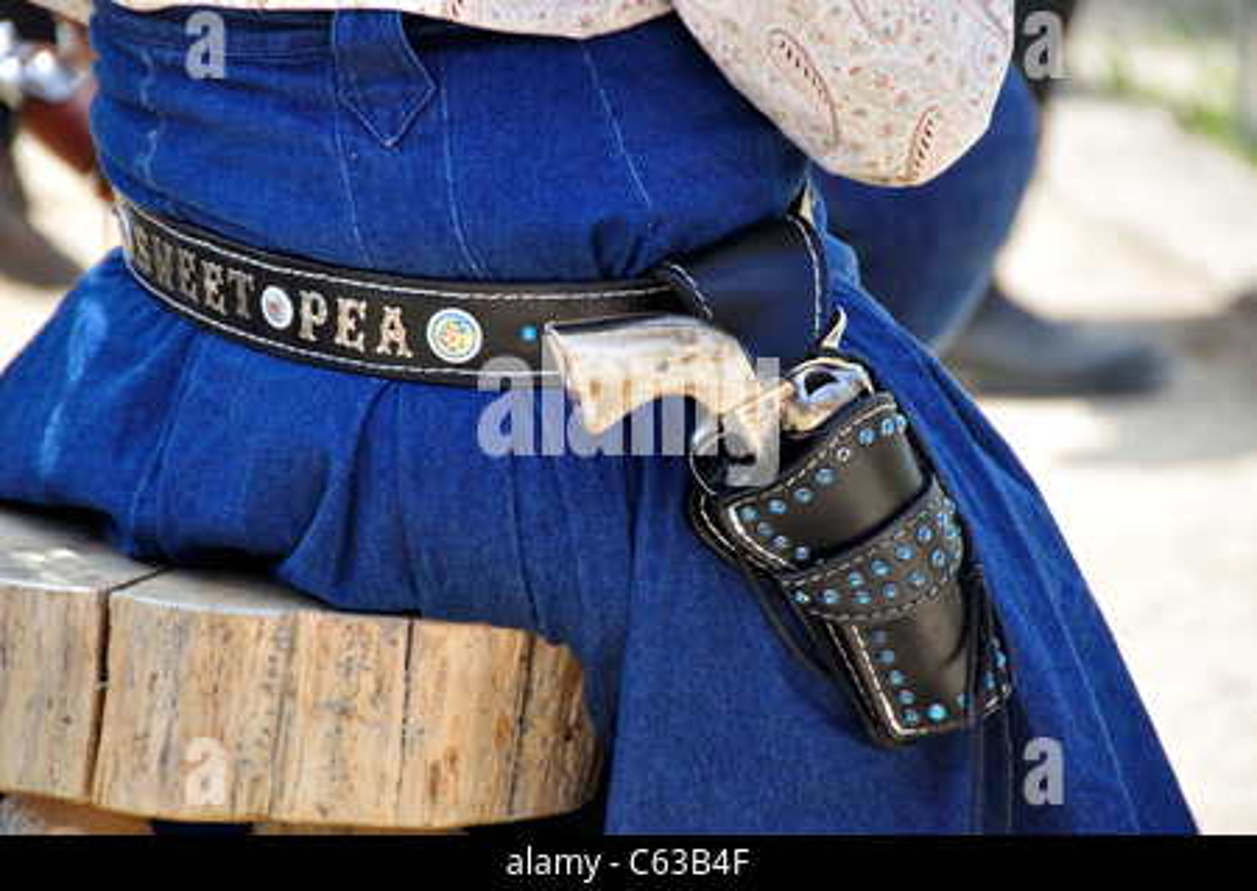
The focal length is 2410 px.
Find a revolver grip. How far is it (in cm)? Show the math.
Location: (663, 372)
Opposite edges: (548, 344), (786, 395)
Size in the image = √((786 - 548)² + (395 - 344)²) = 243 px
Actual size ≈ 12.5 cm
Distance = focal length × actual size / size in the image = 2410 × 12.5 / 243 = 124.0 cm
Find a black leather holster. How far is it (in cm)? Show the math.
Location: (858, 546)
Opposite edges: (713, 255), (953, 730)
Size in the image = √((953 - 713)² + (730 - 255)²) = 532 px
Actual size ≈ 28.1 cm
Distance = focal length × actual size / size in the image = 2410 × 28.1 / 532 = 127.3 cm
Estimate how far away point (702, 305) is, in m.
1.259
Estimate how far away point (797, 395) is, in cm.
126.2
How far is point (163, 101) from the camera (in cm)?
131.7
